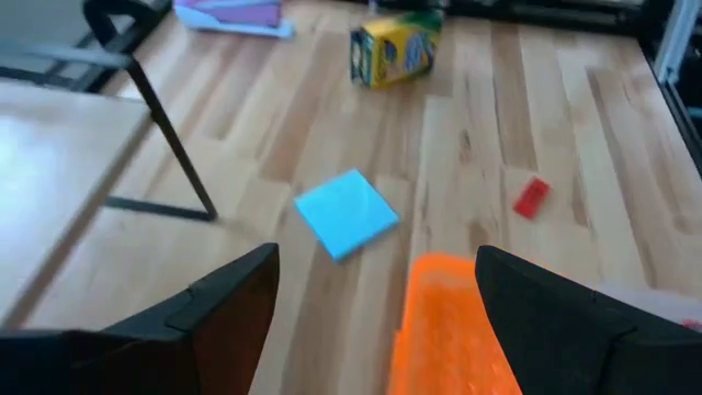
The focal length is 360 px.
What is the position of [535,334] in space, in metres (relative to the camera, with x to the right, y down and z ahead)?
(0.041, 0.030, 0.079)

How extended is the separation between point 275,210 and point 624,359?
32.2 cm

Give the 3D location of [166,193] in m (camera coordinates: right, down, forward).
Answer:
(-0.191, -0.008, 0.359)

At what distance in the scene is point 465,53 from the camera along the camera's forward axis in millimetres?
515

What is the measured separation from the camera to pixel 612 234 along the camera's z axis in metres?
0.350

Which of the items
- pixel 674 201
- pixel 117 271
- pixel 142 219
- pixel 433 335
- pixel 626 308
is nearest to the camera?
pixel 626 308

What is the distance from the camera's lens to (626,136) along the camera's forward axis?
42.9 centimetres

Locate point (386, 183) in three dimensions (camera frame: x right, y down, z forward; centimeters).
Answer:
(3.5, -1.8, 37.7)

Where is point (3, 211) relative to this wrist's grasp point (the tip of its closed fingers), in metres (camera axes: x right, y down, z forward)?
(-0.182, -0.014, 0.063)

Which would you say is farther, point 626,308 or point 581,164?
point 581,164

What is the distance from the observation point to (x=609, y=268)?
12.97 inches

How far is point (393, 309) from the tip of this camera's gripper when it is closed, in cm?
20.8

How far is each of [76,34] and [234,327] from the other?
0.623m

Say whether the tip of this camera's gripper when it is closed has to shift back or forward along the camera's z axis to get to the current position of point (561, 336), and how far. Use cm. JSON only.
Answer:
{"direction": "back", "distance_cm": 3.9}

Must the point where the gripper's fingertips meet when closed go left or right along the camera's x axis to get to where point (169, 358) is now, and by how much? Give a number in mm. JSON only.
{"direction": "left", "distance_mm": 37}

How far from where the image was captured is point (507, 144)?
0.415 m

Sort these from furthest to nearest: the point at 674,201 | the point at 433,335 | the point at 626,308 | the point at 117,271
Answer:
the point at 674,201, the point at 117,271, the point at 433,335, the point at 626,308

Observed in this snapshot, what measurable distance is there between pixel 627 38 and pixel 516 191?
394 mm

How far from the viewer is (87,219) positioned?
181mm

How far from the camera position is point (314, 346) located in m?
0.285

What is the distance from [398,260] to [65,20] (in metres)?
0.598

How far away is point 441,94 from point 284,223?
26.7 cm

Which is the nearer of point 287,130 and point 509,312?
point 509,312

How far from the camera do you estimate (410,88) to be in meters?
0.465

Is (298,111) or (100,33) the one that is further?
(100,33)

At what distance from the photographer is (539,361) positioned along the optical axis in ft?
0.256

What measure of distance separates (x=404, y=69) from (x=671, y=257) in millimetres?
351
